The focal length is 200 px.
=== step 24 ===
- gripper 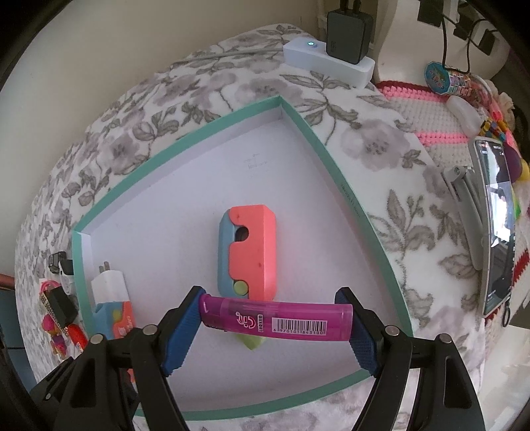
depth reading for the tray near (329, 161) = 14.0 cm
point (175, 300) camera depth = 15.8 cm
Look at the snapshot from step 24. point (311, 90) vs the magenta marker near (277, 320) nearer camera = the magenta marker near (277, 320)
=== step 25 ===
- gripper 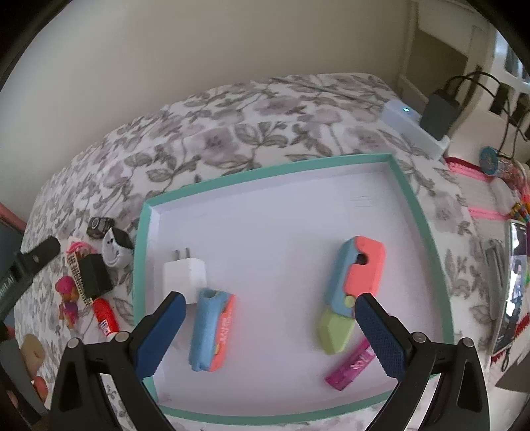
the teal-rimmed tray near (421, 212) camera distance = 15.8 cm
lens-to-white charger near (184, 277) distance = 16.6 cm
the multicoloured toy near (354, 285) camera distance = 15.1 cm
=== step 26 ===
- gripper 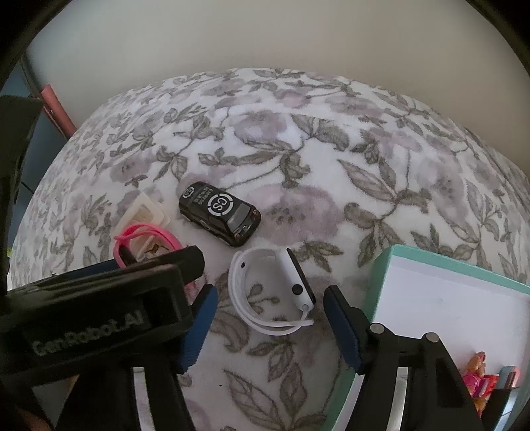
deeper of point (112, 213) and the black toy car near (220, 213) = point (112, 213)
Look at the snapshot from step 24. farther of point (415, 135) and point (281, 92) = point (281, 92)
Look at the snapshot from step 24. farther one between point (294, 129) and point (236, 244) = point (294, 129)
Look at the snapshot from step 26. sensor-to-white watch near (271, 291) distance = 13.4 cm
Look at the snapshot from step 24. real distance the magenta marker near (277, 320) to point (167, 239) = 13.3 cm
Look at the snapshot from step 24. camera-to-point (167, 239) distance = 17.2 cm
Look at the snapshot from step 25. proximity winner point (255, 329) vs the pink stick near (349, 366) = the pink stick near (349, 366)
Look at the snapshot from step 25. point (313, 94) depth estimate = 29.0 cm
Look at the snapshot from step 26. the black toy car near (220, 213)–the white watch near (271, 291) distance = 6.3 cm
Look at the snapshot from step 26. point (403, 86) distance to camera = 23.0 cm
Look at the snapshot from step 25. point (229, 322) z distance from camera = 15.9 cm
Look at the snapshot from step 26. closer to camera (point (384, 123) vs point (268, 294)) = point (268, 294)
